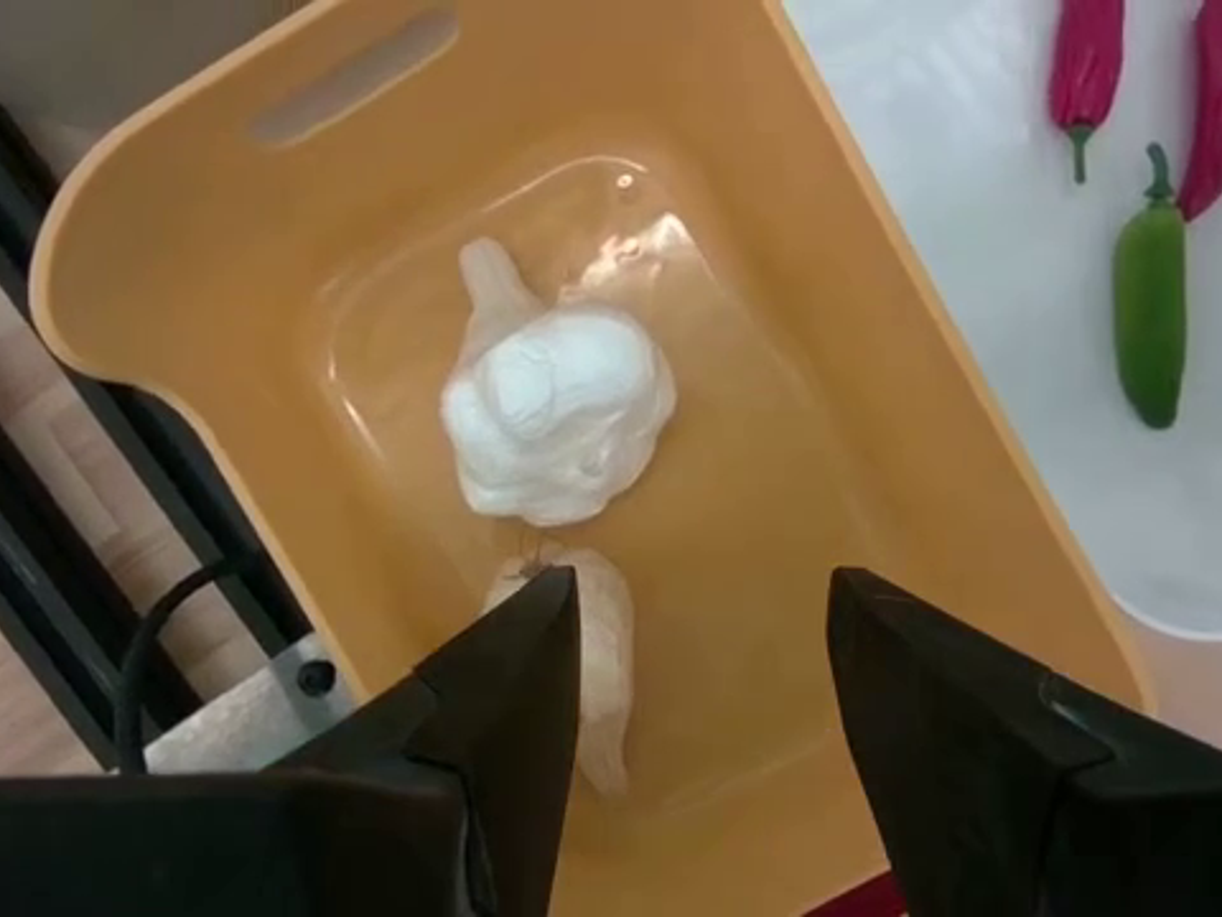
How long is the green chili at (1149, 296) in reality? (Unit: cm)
close to 7.3 cm

